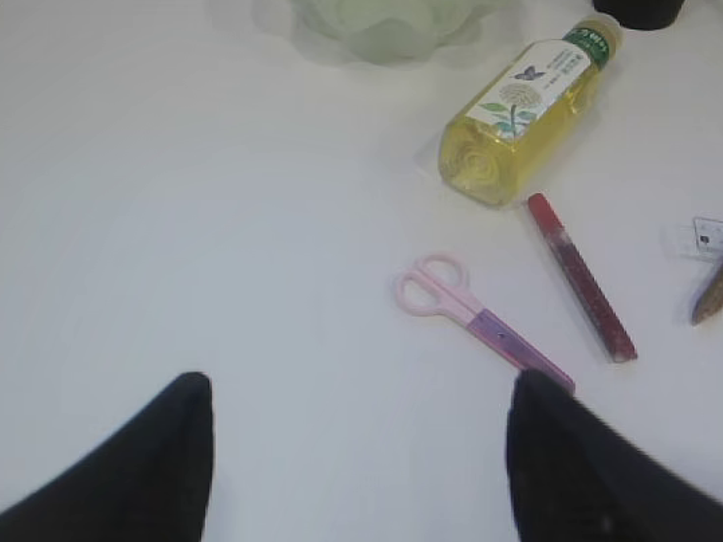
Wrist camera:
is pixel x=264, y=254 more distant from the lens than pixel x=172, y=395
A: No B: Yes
B
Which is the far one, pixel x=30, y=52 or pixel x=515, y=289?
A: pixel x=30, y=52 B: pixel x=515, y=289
A
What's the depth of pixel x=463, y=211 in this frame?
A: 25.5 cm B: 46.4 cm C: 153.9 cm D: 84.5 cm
B
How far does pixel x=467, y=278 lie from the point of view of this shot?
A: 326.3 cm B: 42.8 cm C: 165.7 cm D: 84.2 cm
B
